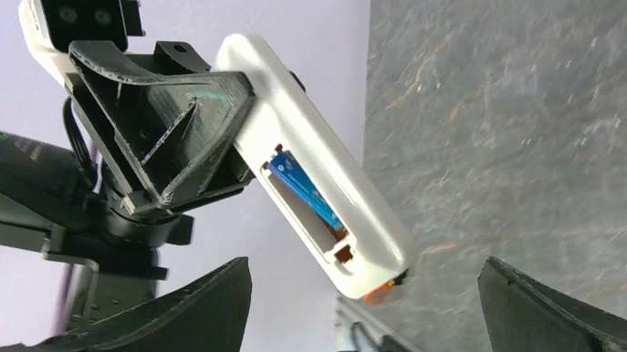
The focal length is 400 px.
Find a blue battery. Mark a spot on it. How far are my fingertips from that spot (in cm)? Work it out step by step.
Where the fingertips would meet: at (365, 264), depth ~ 15.0 cm
Blue battery: at (284, 168), depth ~ 17.5 cm
Forward = object depth - fingertip depth = 17.5 - 15.0 = 2.5 cm
Right of the fingertips ~ -3.6 cm
Down from the fingertips ~ -4.0 cm
Straight-line distance = sqrt(forward**2 + right**2 + down**2) = sqrt(2.5**2 + (-3.6)**2 + (-4.0)**2) = 5.9 cm
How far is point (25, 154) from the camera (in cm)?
24.4
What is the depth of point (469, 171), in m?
0.48
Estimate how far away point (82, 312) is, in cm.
28.6
